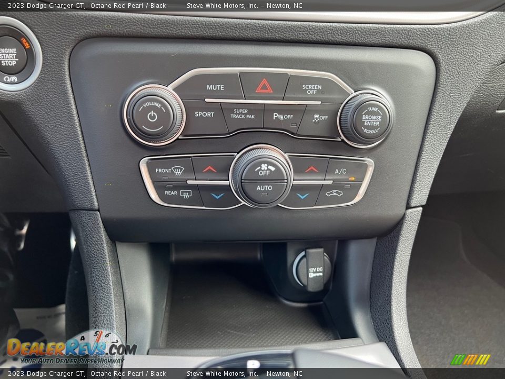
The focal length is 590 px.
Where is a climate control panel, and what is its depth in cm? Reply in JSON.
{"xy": [258, 107], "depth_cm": 41.7}
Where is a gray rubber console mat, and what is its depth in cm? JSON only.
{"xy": [235, 311], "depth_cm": 52.7}
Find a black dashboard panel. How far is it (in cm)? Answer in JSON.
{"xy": [244, 222], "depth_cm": 45.8}
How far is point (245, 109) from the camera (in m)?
0.417
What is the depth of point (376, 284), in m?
0.505
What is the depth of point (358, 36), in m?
0.415
